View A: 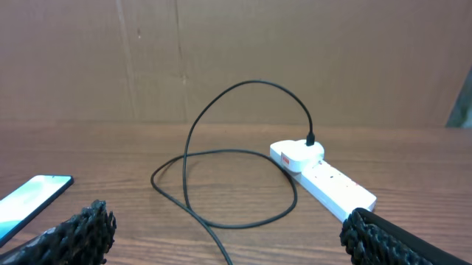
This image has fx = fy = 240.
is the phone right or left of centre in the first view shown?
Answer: left
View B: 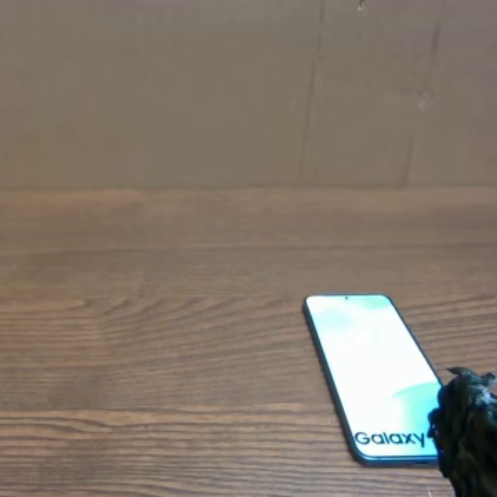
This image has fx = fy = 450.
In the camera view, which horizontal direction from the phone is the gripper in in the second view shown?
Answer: left
